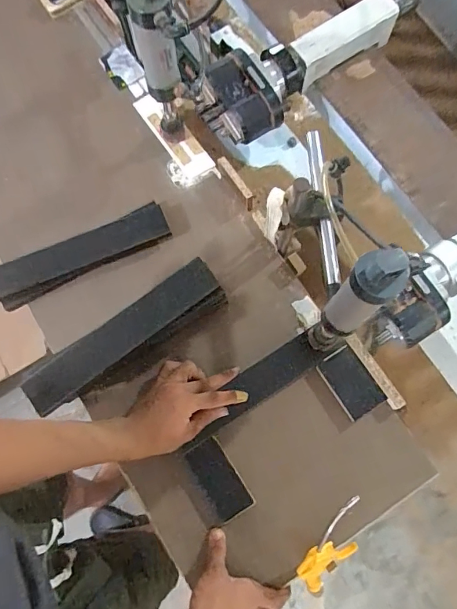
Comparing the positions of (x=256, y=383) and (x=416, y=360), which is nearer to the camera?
(x=256, y=383)

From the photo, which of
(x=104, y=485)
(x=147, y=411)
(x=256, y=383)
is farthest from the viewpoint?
(x=104, y=485)

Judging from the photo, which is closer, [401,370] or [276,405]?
[276,405]

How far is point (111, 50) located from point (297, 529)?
33.86 inches

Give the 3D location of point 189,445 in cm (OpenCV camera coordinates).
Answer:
(-5.6, 20.5, 61.7)

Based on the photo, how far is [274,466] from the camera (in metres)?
0.619

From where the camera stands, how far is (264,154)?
842 millimetres

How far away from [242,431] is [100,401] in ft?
0.748

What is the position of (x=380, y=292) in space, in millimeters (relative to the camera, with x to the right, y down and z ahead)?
(141, -11, 399)

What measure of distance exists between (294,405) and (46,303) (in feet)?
1.388

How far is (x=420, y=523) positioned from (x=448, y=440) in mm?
291

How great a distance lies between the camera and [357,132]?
2.597 ft

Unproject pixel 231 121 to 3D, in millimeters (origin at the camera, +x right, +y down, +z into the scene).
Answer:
(5, -317, 755)

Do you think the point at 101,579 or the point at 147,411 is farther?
the point at 101,579

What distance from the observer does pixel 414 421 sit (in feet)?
4.811

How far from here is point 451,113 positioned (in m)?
1.870

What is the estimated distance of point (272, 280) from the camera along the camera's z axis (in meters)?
0.685

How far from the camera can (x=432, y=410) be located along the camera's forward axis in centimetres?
148.3

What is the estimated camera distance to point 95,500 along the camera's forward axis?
53.17 inches

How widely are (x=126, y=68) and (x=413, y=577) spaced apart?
1605mm

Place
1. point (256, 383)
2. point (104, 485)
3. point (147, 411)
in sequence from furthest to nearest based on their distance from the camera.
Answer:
point (104, 485) > point (256, 383) > point (147, 411)

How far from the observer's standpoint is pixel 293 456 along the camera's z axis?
622 mm

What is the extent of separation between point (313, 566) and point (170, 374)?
314mm
